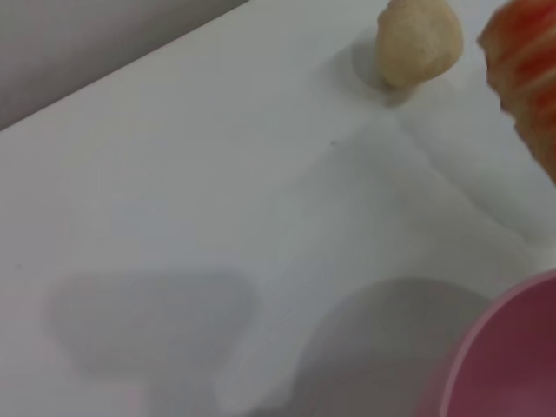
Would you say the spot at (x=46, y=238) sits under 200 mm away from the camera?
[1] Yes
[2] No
2

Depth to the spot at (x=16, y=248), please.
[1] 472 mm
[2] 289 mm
2

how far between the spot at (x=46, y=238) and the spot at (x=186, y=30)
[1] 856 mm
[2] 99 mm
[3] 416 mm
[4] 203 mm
4

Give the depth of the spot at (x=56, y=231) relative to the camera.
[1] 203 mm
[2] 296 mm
2

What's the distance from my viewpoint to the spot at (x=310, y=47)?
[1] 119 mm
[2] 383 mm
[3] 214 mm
2

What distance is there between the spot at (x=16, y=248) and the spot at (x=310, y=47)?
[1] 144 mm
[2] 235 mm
2

